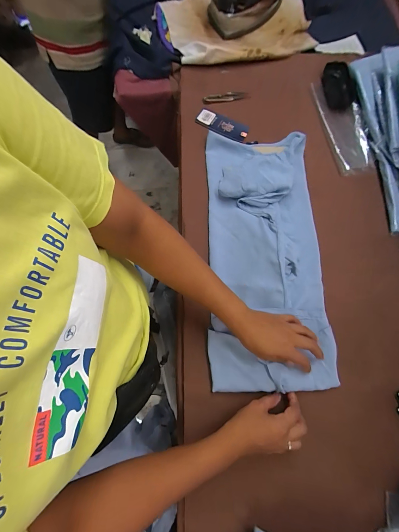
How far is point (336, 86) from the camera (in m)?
0.566
